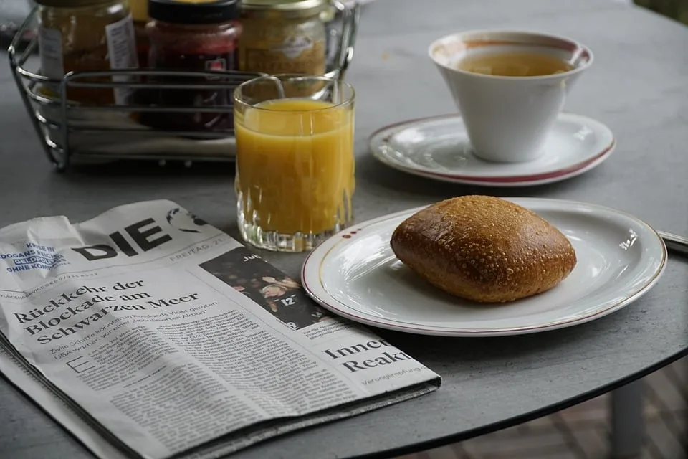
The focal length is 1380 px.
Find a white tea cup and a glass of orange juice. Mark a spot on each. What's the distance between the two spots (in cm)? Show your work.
White tea cup: pixel (509, 98), depth ≈ 83.4 cm
Glass of orange juice: pixel (294, 159), depth ≈ 76.9 cm
Difference across the image ≈ 13.4 cm
Depth difference = 83.4 - 76.9 = 6.5 cm
Total distance = √(difference across the image² + depth difference²) = √(13.4² + 6.5²) = 14.9 cm
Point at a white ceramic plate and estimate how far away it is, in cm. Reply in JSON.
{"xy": [430, 310], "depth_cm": 70.1}
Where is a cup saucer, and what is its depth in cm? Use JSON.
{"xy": [464, 167], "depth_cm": 85.9}
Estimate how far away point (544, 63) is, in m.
0.88
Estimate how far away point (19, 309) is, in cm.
70.3
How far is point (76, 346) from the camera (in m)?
0.68
